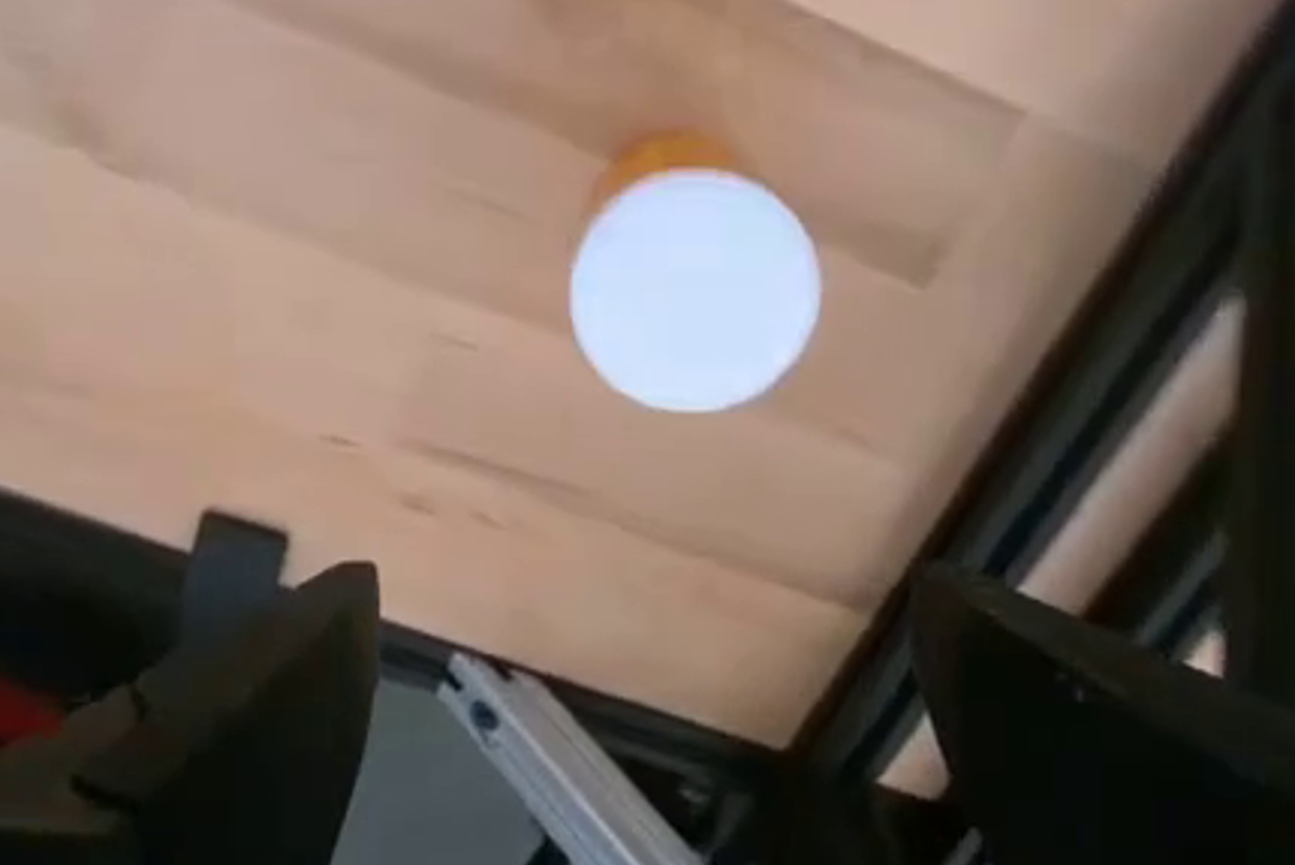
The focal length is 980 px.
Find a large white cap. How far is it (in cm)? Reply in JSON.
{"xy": [697, 269], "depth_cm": 17.2}
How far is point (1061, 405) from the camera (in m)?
0.235
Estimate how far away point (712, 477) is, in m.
0.267
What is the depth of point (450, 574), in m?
0.285
